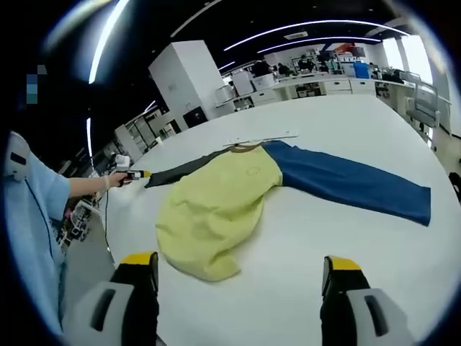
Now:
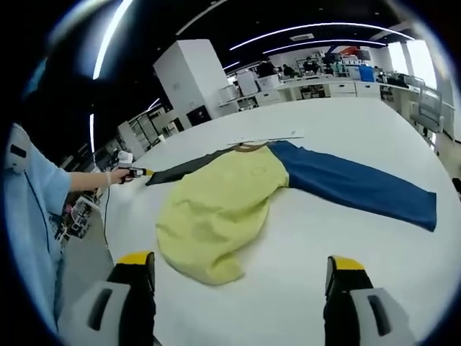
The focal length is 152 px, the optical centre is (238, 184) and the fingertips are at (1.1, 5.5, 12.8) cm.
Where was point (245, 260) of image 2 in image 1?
[241, 257]
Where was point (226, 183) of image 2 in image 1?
[222, 183]
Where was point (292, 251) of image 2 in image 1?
[287, 248]
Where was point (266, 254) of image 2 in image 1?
[261, 251]
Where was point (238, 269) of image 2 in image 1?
[234, 265]
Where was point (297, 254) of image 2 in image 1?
[291, 251]
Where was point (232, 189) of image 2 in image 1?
[228, 189]
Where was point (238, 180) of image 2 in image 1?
[233, 180]
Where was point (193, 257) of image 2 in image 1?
[192, 255]
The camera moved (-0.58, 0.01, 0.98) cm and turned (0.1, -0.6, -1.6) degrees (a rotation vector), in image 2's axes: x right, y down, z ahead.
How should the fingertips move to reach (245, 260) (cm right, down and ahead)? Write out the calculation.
Same point in image 1: (241, 257)
Lens distortion: small
Corrected for the turn = (241, 257) rotated by (-0.1, 0.6, 1.6) degrees = (241, 257)
Parallax in x = 241 - 245 = -4 px, too small to triangulate
Depth by eye ≈ 19.9 cm
Right of the camera ≈ 1.0 cm
Down from the camera ≈ 10.9 cm
Offset = (right, down, depth) - fingertips = (1.0, 10.9, 19.9) - (1.1, 5.5, 12.8) = (-0.1, 5.4, 7.1) cm
If I closed now, would that point be between the fingertips? no
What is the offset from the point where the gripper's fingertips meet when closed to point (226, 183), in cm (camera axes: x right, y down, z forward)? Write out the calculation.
Same point in image 1: (222, 183)
Lens distortion: small
Corrected for the turn = (222, 183) rotated by (-0.1, 0.6, 1.6) degrees = (224, 183)
Parallax in x = 224 - 226 = -2 px, too small to triangulate
Depth by eye ≈ 32.5 cm
Right of the camera = (x - centre x) × depth / focal length = (226 - 238) × 32.5 / 152 = -2.6 cm
Down from the camera = (y - centre y) × depth / focal length = (183 - 184) × 32.5 / 152 = -0.2 cm
Offset = (right, down, depth) - fingertips = (-2.6, -0.2, 32.5) - (1.1, 5.5, 12.8) = (-3.7, -5.7, 19.7) cm
If I closed now, would that point be between the fingertips? no
